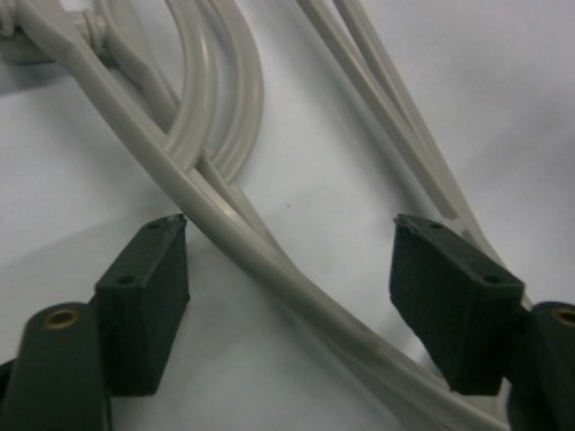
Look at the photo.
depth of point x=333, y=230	5.8 inches
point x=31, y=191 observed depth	4.1 inches
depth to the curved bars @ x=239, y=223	3.6 inches
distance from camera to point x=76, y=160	4.4 inches
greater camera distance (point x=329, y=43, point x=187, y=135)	point x=329, y=43
